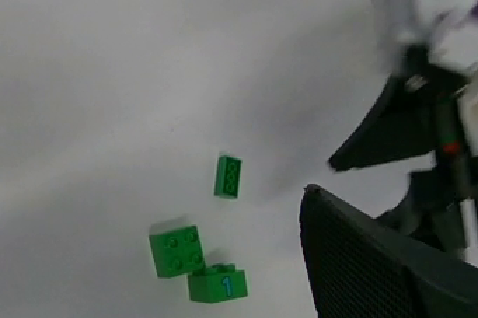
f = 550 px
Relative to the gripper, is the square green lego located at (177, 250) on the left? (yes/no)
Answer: no
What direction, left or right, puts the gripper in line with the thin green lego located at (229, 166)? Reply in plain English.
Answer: Measured against the claw, the thin green lego located at (229, 166) lies right.
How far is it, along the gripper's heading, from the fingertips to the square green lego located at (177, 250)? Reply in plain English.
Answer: The approach-axis offset between the TCP and the square green lego located at (177, 250) is 10.1 centimetres.
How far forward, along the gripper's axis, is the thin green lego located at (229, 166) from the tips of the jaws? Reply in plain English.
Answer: Only counting the approach direction, the thin green lego located at (229, 166) is forward of the fingertip plane by 17.3 centimetres.
